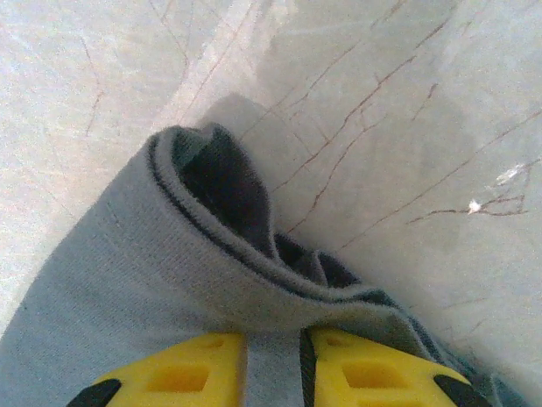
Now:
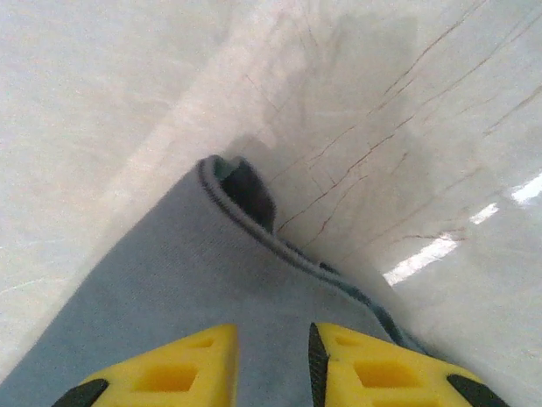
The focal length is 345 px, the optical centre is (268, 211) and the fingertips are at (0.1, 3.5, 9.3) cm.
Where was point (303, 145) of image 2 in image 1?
[277, 83]
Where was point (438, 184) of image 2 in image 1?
[484, 131]
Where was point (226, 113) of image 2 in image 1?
[164, 45]
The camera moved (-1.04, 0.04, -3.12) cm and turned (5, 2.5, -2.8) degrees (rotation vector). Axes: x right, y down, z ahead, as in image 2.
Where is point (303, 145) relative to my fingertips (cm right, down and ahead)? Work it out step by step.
Match in image 1: (277, 83)
Lens distortion: small
With the camera's turn undone = (277, 83) rotated by (-5, -2.5, 2.8) degrees = (267, 117)
Shift in x = 267 - 303 = -36 px
Pixels from centre = 267 - 268 = -1 px
Depth = (focal length × move right - pixels from centre × move ahead) / shift = (345 × (-1.04) - (-1) × (-3.12)) / (-36) = (-358.8 - 3.12) / (-36) = -361.92 / (-36) = 10.1 cm
Right of the camera = (x - centre x) × depth / focal length = (303 - 268) × 10.1 / 345 = 1.0 cm
Down from the camera = (y - centre y) × depth / focal length = (145 - 211) × 10.1 / 345 = -1.9 cm
From the fingertips = (right, down, depth) - fingertips = (1.0, -1.9, 10.1) - (0.1, 3.5, 9.3) = (0.9, -5.4, 0.8) cm
Between the fingers? no
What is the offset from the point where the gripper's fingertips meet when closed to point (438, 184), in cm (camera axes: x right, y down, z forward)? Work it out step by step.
Match in image 1: (484, 131)
Lens distortion: small
With the camera's turn undone = (484, 131) rotated by (-5, -2.5, 2.8) degrees = (463, 174)
Shift in x = 463 - 438 = 25 px
Pixels from centre = 463 - 268 = 195 px
Depth = (focal length × move right - pixels from centre × move ahead) / shift = (345 × (-1.04) - 195 × (-3.12)) / 25 = (-358.8 - (-608.4)) / 25 = 249.6 / 25 = 10.0 cm
Right of the camera = (x - centre x) × depth / focal length = (438 - 268) × 10.0 / 345 = 4.9 cm
Down from the camera = (y - centre y) × depth / focal length = (184 - 211) × 10.0 / 345 = -0.8 cm
From the fingertips = (right, down, depth) - fingertips = (4.9, -0.8, 10.0) - (0.1, 3.5, 9.3) = (4.8, -4.3, 0.7) cm
Between the fingers? no
